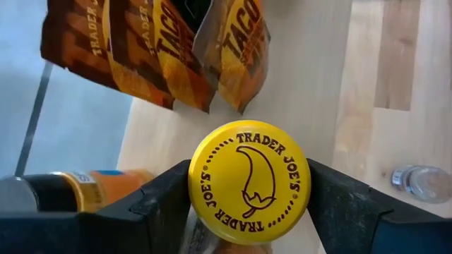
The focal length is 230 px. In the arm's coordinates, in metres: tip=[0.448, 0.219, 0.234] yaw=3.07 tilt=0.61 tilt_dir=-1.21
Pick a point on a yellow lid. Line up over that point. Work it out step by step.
Yellow lid: pixel (248, 181)
Where the gripper would land: (248, 168)
Gap right in the image ≈ 0.005 m
Gap up in the image ≈ -0.005 m
Image right, in the arm's axes = (cos(yaw), sin(yaw)) = (cos(3.07), sin(3.07)) = (-0.997, 0.072)
Image up, in the arm's axes = (-sin(yaw), cos(yaw)) = (-0.072, -0.997)
Move = gap right × image right + gap up × image up = 0.005 × (-0.997, 0.072) + (-0.005) × (-0.072, -0.997) = (-0.005, 0.005) m
Target = tip + move = (0.448, 0.219) + (-0.005, 0.005) = (0.443, 0.224) m
Length of the move = √((-0.005)² + 0.005²) = 0.007 m
Lined up before the move (within 0.02 m)? 0.007 < 0.02, so yes
